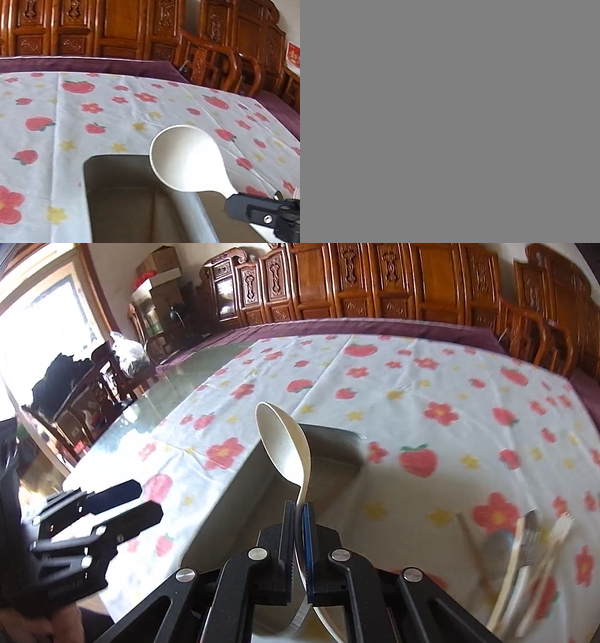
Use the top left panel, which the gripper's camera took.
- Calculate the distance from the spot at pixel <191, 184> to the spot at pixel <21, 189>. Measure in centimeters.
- 21 centimetres
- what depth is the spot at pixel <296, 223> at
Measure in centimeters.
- 11 centimetres
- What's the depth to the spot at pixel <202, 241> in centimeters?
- 24 centimetres
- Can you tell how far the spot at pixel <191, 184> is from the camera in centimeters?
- 21 centimetres
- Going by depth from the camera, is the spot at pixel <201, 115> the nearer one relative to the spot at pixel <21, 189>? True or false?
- false
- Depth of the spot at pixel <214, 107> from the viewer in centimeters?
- 68 centimetres
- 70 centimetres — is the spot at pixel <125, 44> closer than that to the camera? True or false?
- false
